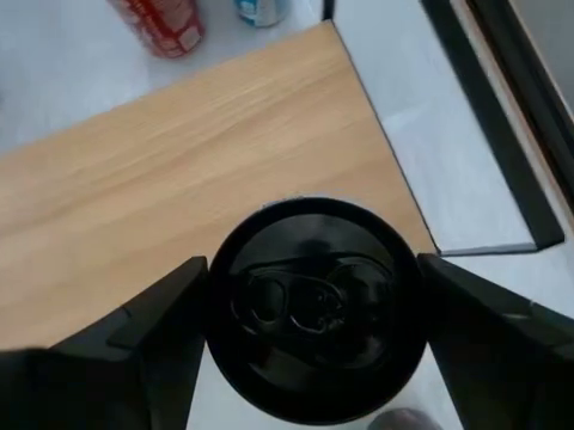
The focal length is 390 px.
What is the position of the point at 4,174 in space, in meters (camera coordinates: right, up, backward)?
(-0.226, 0.032, -0.302)

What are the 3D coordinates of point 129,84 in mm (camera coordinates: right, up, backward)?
(-146, 121, -354)

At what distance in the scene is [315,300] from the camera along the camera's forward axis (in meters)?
0.096

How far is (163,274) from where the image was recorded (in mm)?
286

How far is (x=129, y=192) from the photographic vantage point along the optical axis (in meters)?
0.294

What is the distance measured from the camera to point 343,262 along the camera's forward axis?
9.7 cm

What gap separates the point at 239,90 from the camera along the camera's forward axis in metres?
0.300

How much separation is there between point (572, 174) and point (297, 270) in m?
0.324

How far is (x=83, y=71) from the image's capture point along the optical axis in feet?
1.176

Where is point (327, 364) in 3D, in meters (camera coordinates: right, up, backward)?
(0.010, -0.037, -0.096)

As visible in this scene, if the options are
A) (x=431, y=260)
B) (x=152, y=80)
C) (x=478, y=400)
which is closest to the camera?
(x=478, y=400)

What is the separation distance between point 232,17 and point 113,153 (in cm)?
17.2

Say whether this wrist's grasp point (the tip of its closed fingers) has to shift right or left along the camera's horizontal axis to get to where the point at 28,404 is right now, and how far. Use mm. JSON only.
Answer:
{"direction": "left", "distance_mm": 32}

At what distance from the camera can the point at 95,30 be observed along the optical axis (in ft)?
1.194

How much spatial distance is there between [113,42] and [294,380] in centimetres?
37.4

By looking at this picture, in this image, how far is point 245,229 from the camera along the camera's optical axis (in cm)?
9.9

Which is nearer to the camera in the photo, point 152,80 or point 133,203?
point 133,203

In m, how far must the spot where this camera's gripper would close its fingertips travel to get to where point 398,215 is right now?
0.191

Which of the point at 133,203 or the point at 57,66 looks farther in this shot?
the point at 57,66

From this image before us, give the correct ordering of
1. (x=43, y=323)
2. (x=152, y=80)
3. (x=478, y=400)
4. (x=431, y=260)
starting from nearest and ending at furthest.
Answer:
(x=478, y=400) → (x=431, y=260) → (x=43, y=323) → (x=152, y=80)

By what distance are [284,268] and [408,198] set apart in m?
0.210

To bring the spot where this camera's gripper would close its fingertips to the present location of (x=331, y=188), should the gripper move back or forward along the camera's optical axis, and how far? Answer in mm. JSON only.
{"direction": "forward", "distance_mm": 179}

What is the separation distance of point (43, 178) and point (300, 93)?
0.212 metres

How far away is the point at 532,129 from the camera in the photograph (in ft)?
1.089

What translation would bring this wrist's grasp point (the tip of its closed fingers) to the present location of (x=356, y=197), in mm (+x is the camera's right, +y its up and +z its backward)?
(44, 31, -178)

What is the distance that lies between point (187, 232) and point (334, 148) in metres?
0.127

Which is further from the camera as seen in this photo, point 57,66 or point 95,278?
point 57,66
